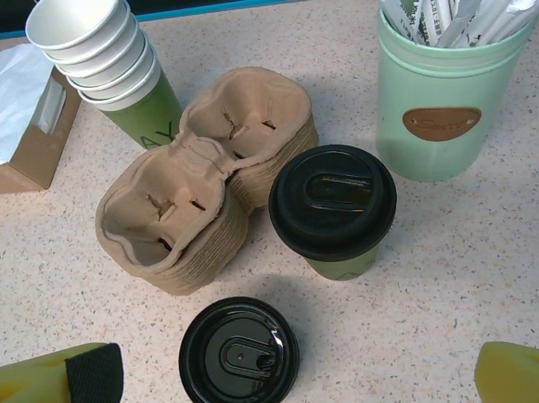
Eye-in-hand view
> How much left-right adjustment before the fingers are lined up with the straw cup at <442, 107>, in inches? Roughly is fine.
right 4 in
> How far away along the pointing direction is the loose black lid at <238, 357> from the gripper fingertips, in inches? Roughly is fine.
6 in
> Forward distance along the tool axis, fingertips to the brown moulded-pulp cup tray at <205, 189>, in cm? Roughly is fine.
22 cm
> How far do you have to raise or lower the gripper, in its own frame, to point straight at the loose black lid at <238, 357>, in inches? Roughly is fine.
down 6 in
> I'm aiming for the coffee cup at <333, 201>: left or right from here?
right
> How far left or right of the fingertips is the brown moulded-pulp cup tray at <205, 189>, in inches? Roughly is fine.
left 3 in
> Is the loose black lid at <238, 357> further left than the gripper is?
yes
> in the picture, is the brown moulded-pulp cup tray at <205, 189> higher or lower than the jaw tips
higher
